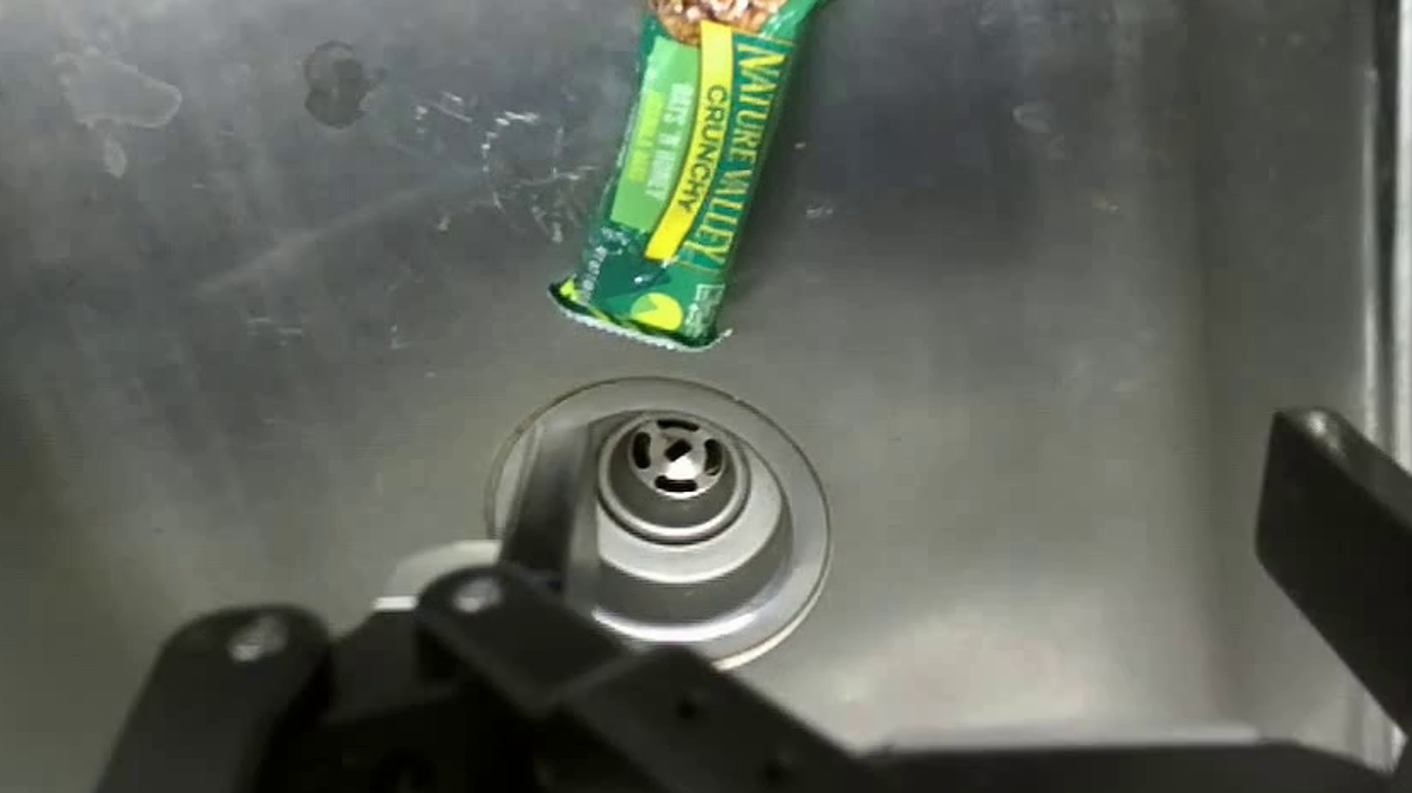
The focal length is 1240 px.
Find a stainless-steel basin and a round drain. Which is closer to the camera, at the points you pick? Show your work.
Stainless-steel basin: at (118, 28), depth ≈ 35.2 cm
Round drain: at (702, 487), depth ≈ 43.4 cm
Depths: 35.2 < 43.4
Answer: stainless-steel basin
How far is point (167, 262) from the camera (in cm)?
38.2
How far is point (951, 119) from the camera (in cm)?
34.3
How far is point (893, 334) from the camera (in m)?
0.37
